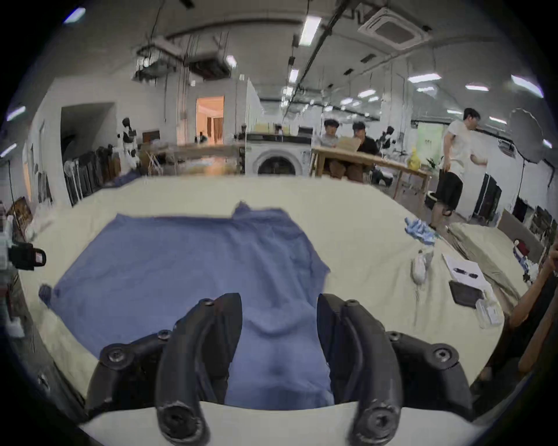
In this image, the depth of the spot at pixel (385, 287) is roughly 0.9 feet.
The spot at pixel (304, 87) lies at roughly 19.3 feet from the camera.
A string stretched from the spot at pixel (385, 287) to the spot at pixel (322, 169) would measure 4.6 feet.
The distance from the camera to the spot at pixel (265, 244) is 1.2 feet.
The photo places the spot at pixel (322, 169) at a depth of 4.9 feet.
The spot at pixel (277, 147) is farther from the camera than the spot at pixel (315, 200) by 2.2 feet.
